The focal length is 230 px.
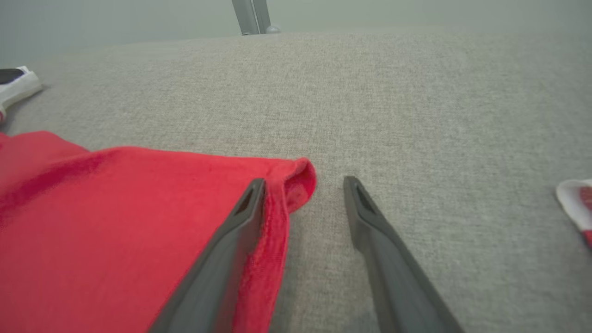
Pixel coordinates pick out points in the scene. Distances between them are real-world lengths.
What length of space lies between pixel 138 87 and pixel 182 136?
8.7 centimetres

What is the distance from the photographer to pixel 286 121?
0.461 ft

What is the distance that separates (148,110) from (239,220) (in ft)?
0.435

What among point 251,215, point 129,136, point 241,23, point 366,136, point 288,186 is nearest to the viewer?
point 251,215

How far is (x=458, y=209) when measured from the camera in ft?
0.319

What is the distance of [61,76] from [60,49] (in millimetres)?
666

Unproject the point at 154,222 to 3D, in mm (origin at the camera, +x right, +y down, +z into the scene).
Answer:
(-64, 26, 103)

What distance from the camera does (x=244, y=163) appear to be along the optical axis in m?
0.118

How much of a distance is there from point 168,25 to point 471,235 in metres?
0.693

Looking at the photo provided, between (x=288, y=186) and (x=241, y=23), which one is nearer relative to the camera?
(x=288, y=186)

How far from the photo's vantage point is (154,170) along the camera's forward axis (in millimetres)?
120

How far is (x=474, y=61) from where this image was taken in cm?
16.5

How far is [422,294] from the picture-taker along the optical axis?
2.28 inches

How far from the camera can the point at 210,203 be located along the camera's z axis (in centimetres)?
10.7

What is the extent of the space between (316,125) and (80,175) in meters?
0.135

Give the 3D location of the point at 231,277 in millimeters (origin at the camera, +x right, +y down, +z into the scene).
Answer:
(-19, 34, 68)

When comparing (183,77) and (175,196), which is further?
(183,77)

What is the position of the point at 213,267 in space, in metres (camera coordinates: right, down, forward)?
(-0.024, 0.030, 0.066)

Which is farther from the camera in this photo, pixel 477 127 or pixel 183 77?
pixel 183 77

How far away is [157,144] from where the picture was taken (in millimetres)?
139

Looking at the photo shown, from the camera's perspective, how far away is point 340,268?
8.9 centimetres

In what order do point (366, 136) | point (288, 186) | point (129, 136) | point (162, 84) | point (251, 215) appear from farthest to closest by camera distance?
point (162, 84)
point (129, 136)
point (366, 136)
point (288, 186)
point (251, 215)

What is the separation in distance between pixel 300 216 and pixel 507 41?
22.8 centimetres
